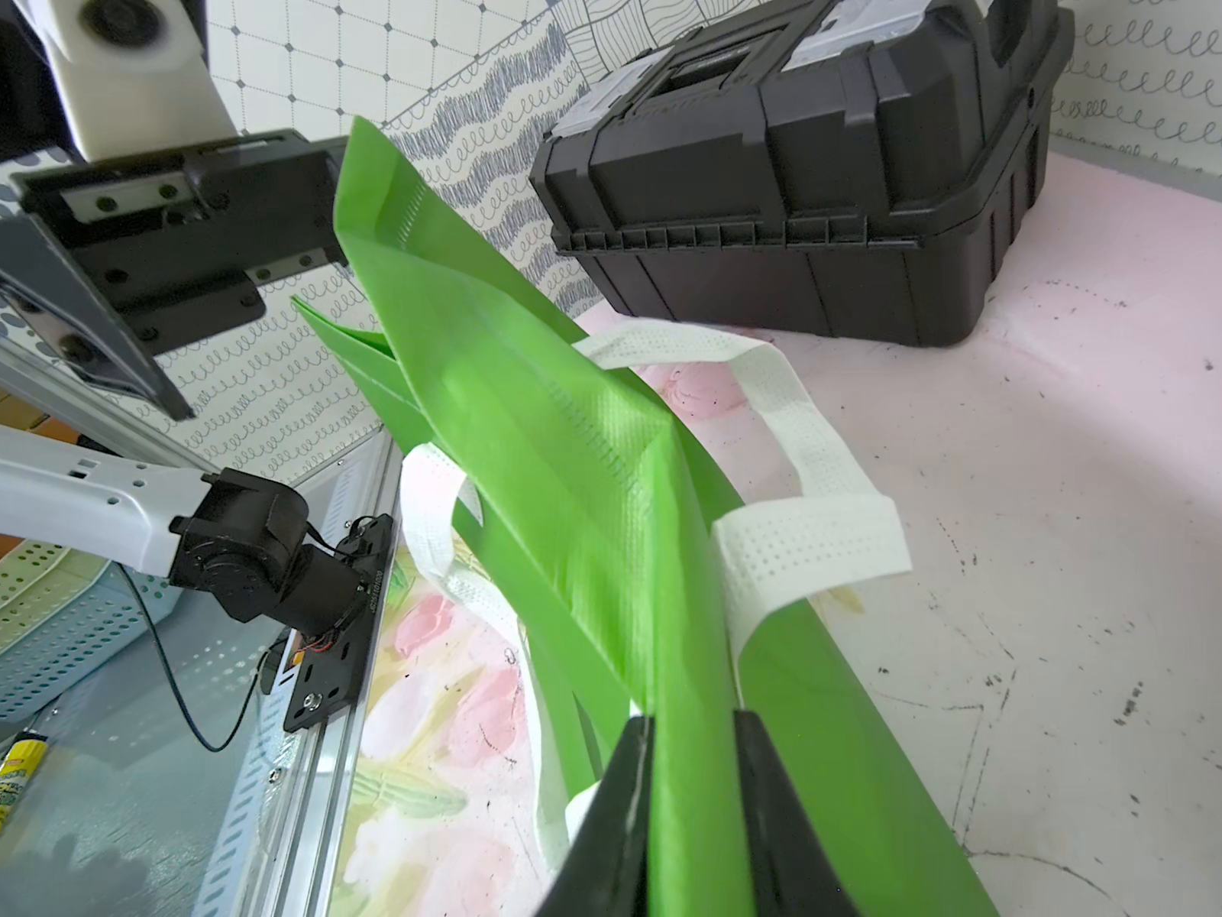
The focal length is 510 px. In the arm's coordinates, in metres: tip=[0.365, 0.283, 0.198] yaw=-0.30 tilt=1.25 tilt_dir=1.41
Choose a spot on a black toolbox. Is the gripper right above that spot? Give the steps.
Black toolbox: pixel (793, 176)
Where the gripper would land: (690, 740)
Error right in the picture ≈ 0.049 m
Error up in the picture ≈ 0.307 m
Picture right, in the arm's axes = (cos(yaw), sin(yaw)) = (cos(-0.30), sin(-0.30)) = (0.955, -0.296)
Picture up, in the arm's axes = (-sin(yaw), cos(yaw)) = (0.296, 0.955)
Move = error right × picture right + error up × picture up = 0.049 × (0.955, -0.296) + 0.307 × (0.296, 0.955) = (0.138, 0.279) m
Goal = tip + move = (0.365, 0.283) + (0.138, 0.279) = (0.503, 0.562) m
Distance to move = √(0.138² + 0.279²) = 0.311 m
Lined up (within 0.02 m)? 0.311 ≥ 0.02, so no
